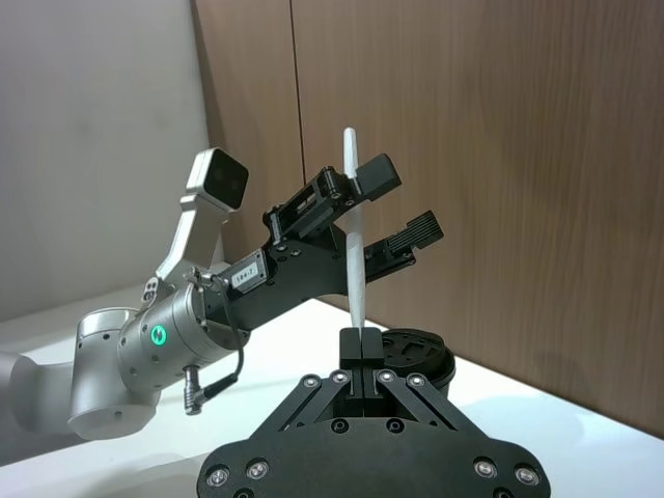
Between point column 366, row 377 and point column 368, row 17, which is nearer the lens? point column 366, row 377
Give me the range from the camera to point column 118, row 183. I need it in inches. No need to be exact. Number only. 35
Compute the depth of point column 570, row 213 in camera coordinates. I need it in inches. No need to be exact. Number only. 15
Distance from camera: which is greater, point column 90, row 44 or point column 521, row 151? point column 90, row 44
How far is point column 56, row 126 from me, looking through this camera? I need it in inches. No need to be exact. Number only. 31
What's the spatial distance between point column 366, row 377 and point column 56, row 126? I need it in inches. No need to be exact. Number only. 35
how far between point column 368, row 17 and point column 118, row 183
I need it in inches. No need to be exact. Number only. 25
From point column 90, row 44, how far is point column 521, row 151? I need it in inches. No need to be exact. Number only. 33
